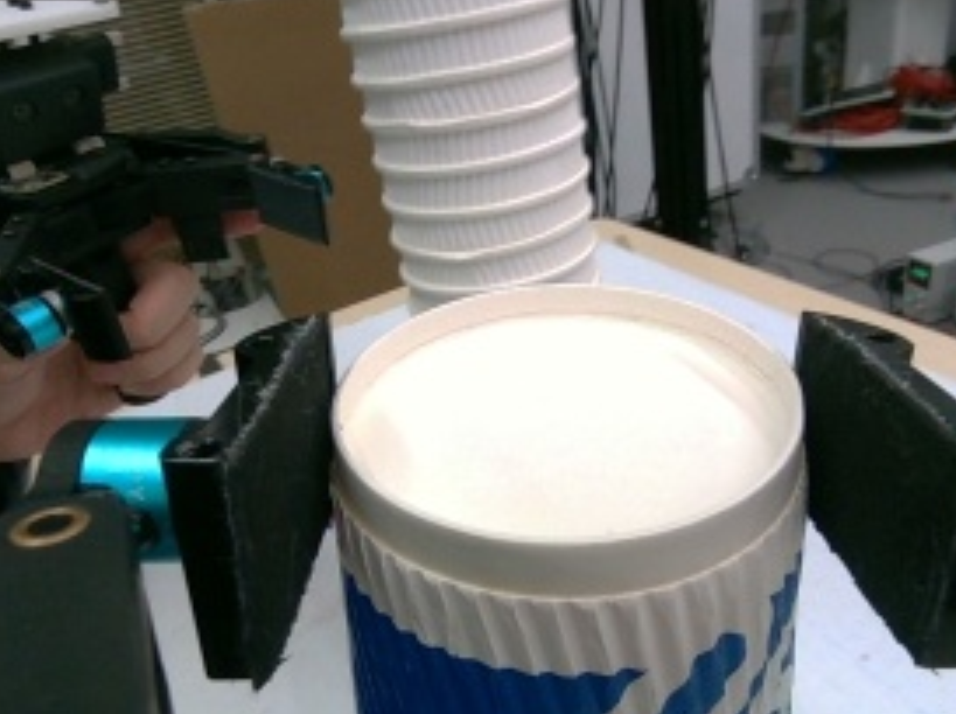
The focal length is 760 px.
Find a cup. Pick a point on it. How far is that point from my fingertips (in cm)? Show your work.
Where the fingertips would meet: at (564, 452), depth ≈ 11.2 cm
Cup: at (569, 418), depth ≈ 9.5 cm
Ahead = object depth − fingertip depth = 9.5 − 11.2 = -1.7 cm
Right of the fingertips ≈ -0.1 cm
Down from the fingertips ≈ -0.5 cm
Straight-line distance = √(ahead² + right² + down²) = √((-1.7)² + (-0.1)² + (-0.5)²) = 1.8 cm
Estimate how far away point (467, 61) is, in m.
0.235
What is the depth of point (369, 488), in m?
0.083
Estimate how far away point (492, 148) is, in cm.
24.9
